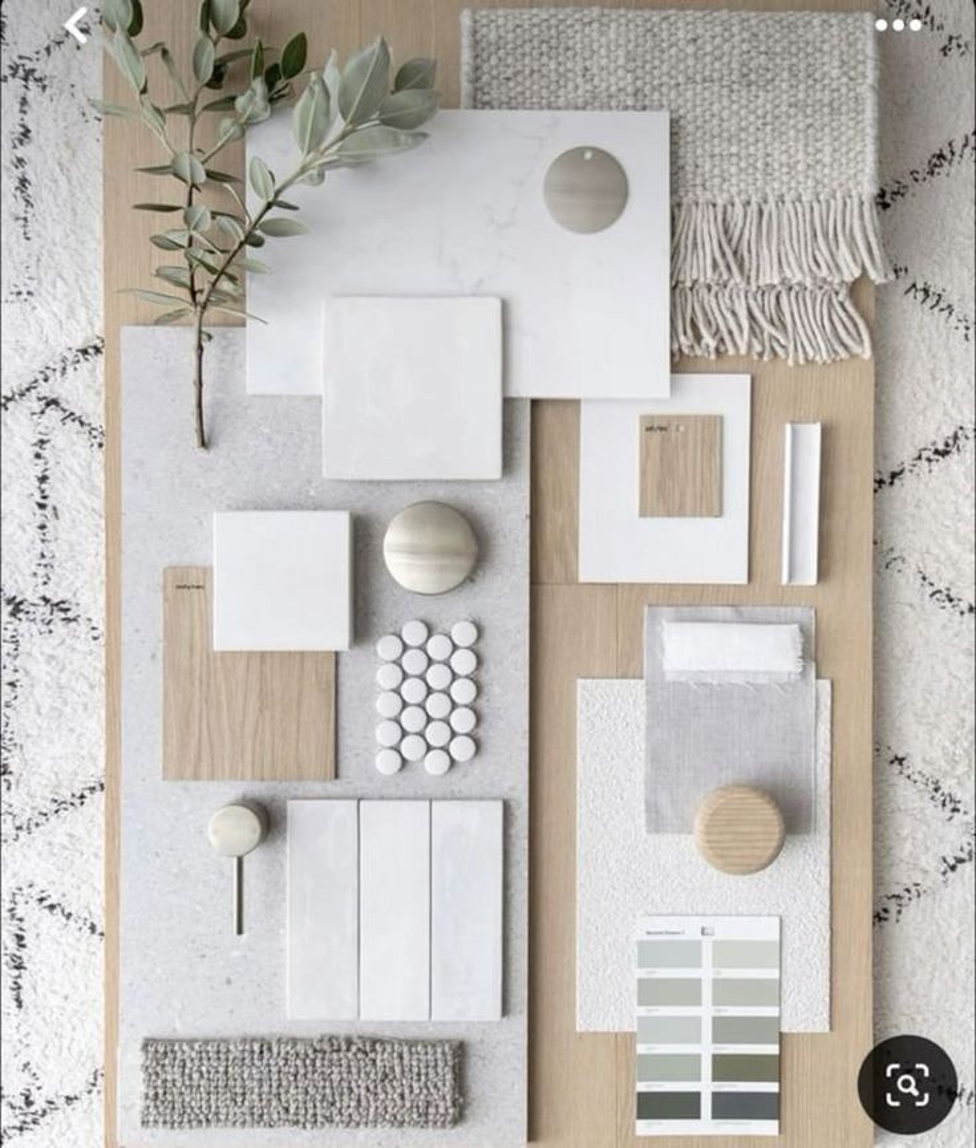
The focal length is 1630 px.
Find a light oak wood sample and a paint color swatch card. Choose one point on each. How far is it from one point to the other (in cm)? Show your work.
Light oak wood sample: pixel (238, 700), depth ≈ 117.8 cm
Paint color swatch card: pixel (708, 1026), depth ≈ 119.1 cm
Difference in the image plane ≈ 41.8 cm
Depth difference = 119.1 - 117.8 = 1.3 cm
Total distance = √(difference in the image plane² + depth difference²) = √(41.8² + 1.3²) = 41.8 cm
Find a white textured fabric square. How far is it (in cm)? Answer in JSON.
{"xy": [680, 869], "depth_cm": 119.2}
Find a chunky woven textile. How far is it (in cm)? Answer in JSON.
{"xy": [725, 155], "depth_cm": 117.0}
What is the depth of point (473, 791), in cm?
118.6
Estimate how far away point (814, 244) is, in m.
1.172
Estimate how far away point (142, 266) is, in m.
1.182
